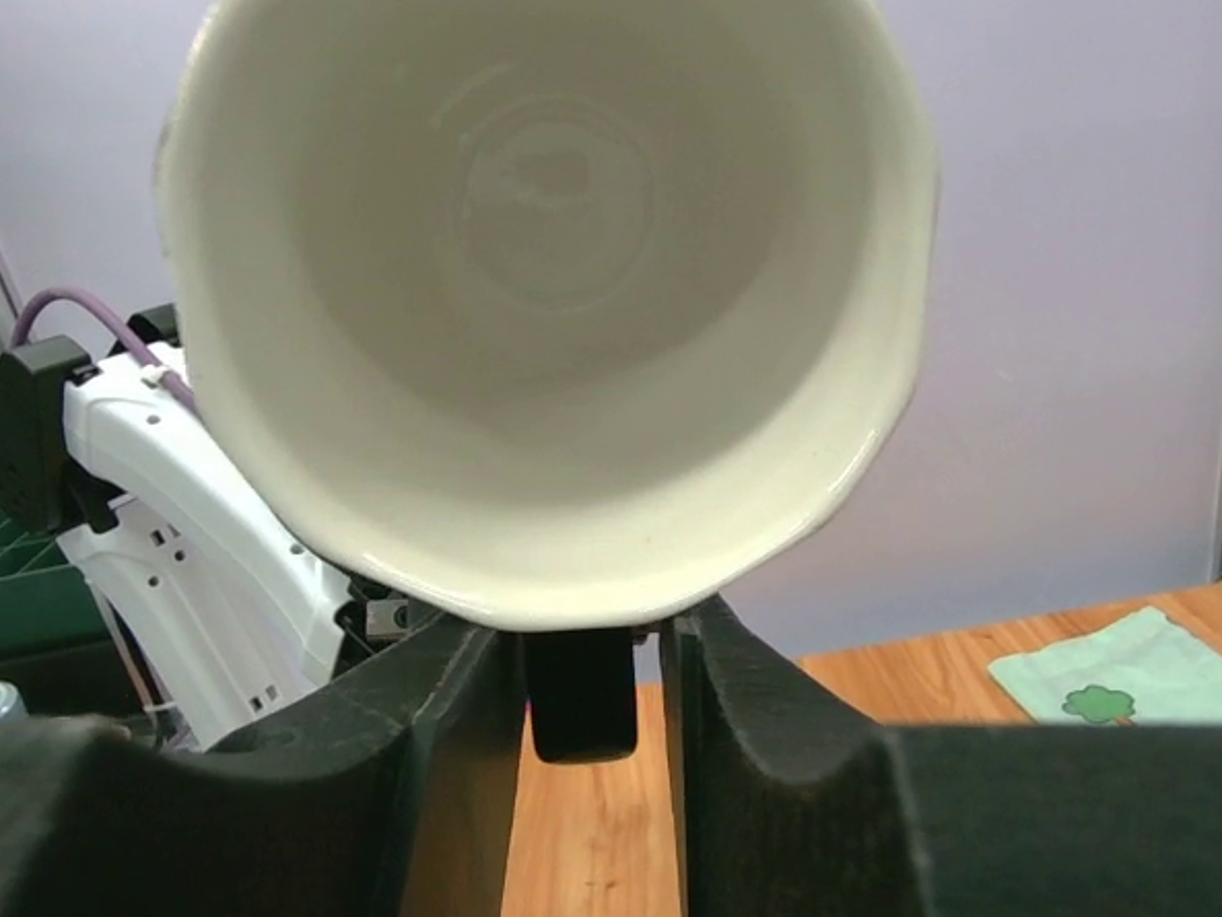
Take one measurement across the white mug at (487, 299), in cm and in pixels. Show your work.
Real size ≈ 8.1 cm
Edge pixels: (180, 299), (924, 299)
Size in pixels = 924 - 180 = 744 px
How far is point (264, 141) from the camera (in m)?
0.097
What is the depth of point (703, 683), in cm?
9.1
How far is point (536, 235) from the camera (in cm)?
13.4
